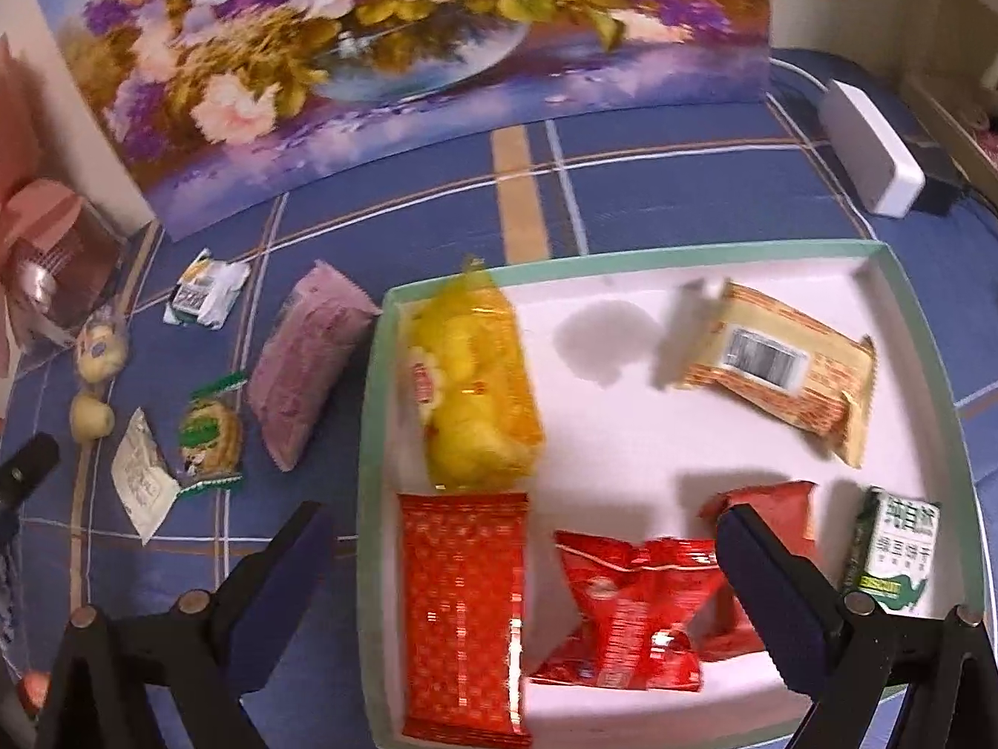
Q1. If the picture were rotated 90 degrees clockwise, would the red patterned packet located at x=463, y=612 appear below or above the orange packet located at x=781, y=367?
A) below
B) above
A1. B

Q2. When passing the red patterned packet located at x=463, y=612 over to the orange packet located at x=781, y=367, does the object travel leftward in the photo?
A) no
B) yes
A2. A

